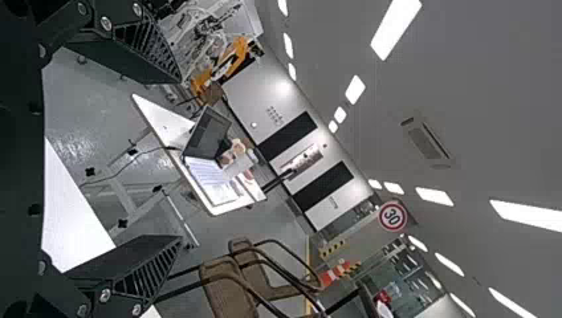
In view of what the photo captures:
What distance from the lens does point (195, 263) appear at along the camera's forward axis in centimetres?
217.2

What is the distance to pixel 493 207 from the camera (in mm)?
3624

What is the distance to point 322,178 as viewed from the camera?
9703mm

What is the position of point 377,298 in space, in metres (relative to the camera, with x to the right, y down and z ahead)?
(0.555, 0.858, 1.736)

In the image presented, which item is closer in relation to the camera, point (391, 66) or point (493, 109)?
point (493, 109)

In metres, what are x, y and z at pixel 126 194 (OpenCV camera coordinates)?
(-0.685, 0.158, 1.234)

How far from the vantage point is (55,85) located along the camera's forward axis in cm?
210.6

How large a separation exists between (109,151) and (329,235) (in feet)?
28.071

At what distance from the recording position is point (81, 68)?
2.603m

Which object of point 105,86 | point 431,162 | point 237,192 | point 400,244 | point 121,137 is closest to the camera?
point 237,192

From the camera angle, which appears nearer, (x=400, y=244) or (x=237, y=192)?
(x=237, y=192)

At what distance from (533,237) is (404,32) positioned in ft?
9.233

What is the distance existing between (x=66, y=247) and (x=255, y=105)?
840.4 cm

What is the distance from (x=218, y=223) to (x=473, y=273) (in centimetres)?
577.8

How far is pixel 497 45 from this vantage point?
2.135m

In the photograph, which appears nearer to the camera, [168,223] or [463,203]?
[168,223]

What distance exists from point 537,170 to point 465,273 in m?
4.953

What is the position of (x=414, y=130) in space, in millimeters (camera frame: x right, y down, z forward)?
(1853, -391, 4136)

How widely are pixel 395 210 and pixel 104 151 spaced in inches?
162.96

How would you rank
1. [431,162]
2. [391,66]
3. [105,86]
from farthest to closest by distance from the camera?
[431,162], [391,66], [105,86]

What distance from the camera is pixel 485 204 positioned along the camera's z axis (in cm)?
377.4

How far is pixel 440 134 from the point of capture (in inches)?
144.87

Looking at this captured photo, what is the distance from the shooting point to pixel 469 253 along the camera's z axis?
17.909 feet
